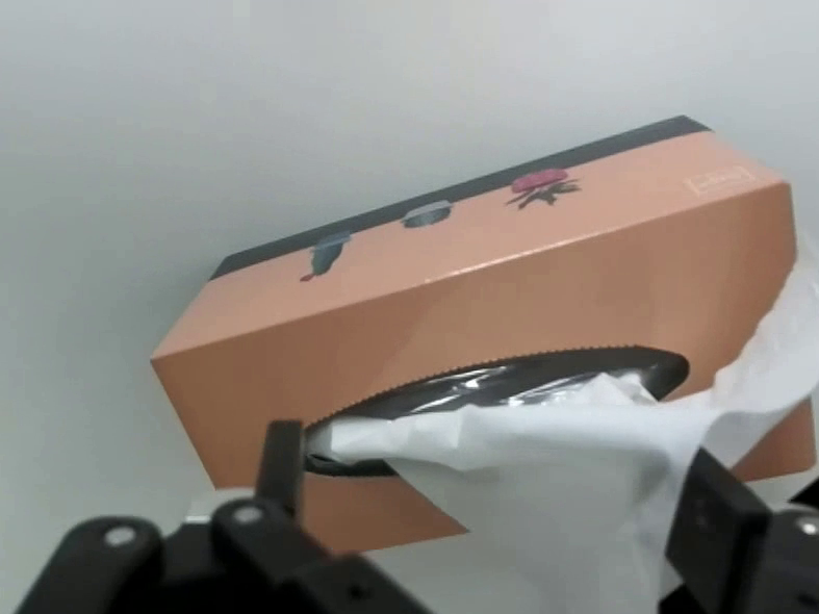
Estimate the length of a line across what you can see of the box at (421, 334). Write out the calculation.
True size ≈ 23.2 cm
Endpoints: (176, 409), (792, 221)
Size in the image = sqrt((792 - 176)^2 + (409 - 221)^2) = 644 px
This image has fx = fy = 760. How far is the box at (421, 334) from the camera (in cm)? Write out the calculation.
Distance from the camera = focal length * true size / size in the image = 760 * 23.2 / 644 = 27.4 cm
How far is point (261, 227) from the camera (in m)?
0.40
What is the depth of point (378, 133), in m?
0.37
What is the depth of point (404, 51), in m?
0.35
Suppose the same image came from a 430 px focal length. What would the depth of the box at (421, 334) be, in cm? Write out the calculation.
Distance from the camera = focal length * true size / size in the image = 430 * 23.2 / 644 = 15.5 cm
